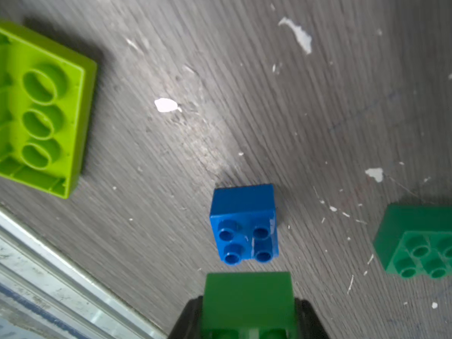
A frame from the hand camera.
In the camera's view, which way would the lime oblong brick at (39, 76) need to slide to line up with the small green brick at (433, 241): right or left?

right

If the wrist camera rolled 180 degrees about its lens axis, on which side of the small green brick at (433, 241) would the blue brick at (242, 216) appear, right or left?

right

